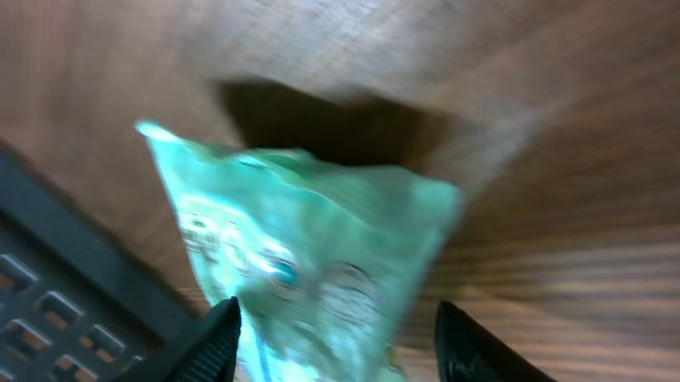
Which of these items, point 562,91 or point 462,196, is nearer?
point 562,91

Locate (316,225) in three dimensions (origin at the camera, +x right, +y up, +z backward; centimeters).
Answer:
(-0.5, -0.8, -7.8)

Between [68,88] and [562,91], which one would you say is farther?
[68,88]

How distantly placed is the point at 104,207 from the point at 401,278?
0.226m

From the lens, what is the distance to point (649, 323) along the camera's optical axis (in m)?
0.086

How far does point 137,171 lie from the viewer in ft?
0.568

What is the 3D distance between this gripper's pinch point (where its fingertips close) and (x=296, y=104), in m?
0.060

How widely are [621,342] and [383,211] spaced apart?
0.080 metres

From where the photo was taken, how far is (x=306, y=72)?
0.088m

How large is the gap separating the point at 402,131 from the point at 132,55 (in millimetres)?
99

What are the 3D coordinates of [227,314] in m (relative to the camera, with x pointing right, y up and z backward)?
(-0.027, -0.031, -0.085)

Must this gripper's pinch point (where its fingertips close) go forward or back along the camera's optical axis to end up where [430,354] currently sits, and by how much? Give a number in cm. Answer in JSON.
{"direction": "forward", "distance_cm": 5.2}

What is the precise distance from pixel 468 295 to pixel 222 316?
0.252 ft

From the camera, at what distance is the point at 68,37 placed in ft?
0.426

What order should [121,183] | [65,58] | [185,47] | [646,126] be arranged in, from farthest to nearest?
[121,183] → [65,58] → [185,47] → [646,126]

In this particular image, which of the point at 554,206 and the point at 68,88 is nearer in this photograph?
the point at 554,206

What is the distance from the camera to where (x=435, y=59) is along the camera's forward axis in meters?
0.071

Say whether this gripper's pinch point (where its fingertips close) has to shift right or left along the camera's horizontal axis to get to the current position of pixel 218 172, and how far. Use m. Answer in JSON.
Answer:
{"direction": "left", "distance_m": 0.029}

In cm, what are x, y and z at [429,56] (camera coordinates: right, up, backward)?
(1.9, 2.8, -7.1)

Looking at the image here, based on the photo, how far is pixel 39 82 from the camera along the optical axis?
16.4 cm

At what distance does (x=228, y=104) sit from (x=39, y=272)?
0.721 feet

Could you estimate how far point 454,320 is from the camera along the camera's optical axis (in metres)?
0.079

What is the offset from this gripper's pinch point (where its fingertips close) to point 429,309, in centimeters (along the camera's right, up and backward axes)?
(3.4, -0.9, -3.2)

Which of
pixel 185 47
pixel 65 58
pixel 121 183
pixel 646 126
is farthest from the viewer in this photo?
pixel 121 183

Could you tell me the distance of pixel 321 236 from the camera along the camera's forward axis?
0.078 m

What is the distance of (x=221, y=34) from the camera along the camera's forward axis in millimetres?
94

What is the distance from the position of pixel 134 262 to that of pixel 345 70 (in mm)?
264
